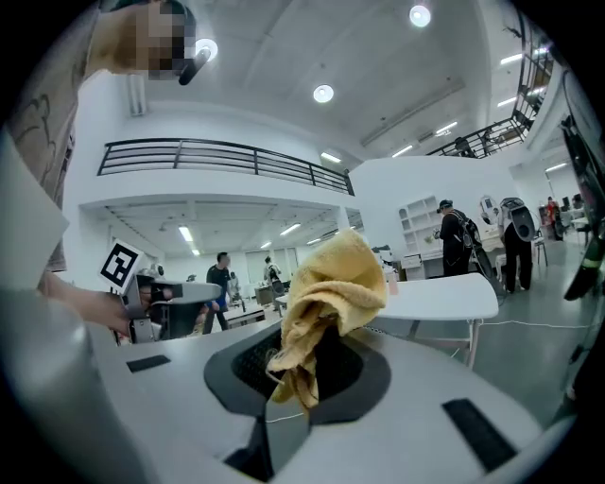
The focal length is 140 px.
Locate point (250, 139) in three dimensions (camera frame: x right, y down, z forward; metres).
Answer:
(-1.264, -2.540, 2.869)

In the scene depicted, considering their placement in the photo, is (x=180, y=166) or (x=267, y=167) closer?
(x=180, y=166)

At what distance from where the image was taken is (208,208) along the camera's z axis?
2771 millimetres

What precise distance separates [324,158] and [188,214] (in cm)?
579.9

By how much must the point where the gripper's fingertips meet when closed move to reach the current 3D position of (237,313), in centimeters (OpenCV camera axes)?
(-100.9, 102.0, 189.9)

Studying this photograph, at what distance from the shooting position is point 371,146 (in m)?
5.828

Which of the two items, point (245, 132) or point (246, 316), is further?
point (245, 132)

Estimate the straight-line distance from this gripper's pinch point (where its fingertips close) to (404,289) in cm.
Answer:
102.8

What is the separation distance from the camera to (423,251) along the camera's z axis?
2.718 meters

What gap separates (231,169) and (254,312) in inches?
103.19

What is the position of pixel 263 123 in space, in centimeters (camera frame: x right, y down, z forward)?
(-106.7, -330.0, 311.8)

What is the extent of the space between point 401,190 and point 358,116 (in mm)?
3883

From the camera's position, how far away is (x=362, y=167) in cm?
386.4

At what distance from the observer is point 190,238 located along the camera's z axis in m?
3.366

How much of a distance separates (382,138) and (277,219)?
6.260 metres

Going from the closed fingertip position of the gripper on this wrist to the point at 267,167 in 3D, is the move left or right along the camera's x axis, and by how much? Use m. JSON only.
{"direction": "left", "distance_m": 0.761}

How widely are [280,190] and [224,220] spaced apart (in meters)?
1.832

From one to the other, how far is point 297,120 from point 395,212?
391.3 cm

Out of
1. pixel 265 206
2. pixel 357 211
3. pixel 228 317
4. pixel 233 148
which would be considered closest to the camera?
pixel 228 317

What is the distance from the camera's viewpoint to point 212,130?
2363 mm

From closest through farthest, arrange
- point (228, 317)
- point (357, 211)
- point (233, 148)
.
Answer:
point (228, 317) → point (233, 148) → point (357, 211)

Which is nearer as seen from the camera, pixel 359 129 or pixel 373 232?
pixel 373 232

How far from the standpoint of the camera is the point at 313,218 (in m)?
4.906

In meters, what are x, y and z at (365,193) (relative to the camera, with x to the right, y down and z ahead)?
(1.859, -1.532, 3.907)

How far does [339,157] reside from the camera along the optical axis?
6.025 m

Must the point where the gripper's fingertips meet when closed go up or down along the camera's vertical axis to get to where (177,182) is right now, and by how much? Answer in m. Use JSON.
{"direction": "up", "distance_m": 1.004}

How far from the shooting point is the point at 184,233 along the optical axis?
2.887 m
